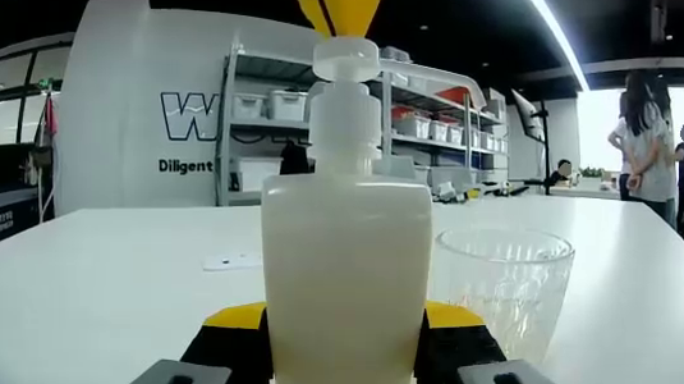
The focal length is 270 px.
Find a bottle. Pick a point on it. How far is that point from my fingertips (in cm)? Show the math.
Where the fingertips would meet: pixel (335, 290), depth ≈ 12.4 cm
Bottle: pixel (344, 229), depth ≈ 7.8 cm
Ahead = object depth − fingertip depth = 7.8 − 12.4 = -4.6 cm
Right of the fingertips ≈ 0.4 cm
Down from the fingertips ≈ -3.8 cm
Total distance = √(ahead² + right² + down²) = √((-4.6)² + 0.4² + (-3.8)²) = 6.0 cm
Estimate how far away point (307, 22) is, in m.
2.632
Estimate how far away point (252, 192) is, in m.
2.041
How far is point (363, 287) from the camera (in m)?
0.079
